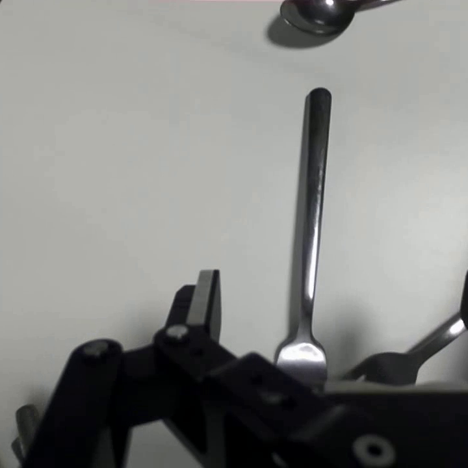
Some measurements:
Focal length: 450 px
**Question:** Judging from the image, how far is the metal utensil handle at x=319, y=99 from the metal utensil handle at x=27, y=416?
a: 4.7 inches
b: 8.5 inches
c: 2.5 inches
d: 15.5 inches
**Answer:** b

